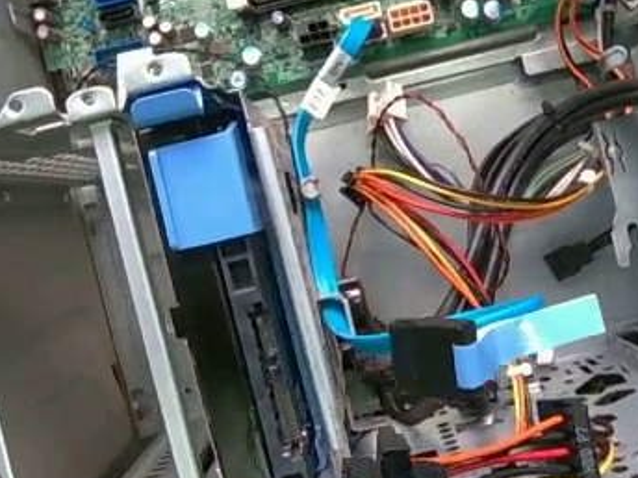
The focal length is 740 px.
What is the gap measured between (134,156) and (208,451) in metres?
0.079

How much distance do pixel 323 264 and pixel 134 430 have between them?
0.128 m

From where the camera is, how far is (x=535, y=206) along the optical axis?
0.258 m

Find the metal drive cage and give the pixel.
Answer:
(138,315)

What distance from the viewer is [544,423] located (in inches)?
6.93

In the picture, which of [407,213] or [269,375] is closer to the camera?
[269,375]

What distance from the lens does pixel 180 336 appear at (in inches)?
7.44

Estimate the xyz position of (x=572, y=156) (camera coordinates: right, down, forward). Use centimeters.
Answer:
(10.8, -3.5, 30.8)

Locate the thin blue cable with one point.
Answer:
(316, 204)

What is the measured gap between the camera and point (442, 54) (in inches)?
12.73

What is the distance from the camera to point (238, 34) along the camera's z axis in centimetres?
31.9

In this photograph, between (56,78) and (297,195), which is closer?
(297,195)

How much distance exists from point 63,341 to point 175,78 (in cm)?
14.5

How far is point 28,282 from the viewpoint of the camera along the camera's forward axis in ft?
0.885

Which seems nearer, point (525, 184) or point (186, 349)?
point (186, 349)

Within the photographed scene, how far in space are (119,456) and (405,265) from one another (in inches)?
5.71

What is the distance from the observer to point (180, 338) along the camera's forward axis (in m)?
0.189

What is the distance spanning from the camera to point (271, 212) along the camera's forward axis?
0.633 feet

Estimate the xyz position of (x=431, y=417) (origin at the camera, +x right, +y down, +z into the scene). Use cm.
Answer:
(4.3, 6.8, 27.8)

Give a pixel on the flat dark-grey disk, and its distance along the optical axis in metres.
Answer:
(243,371), 0.189 metres
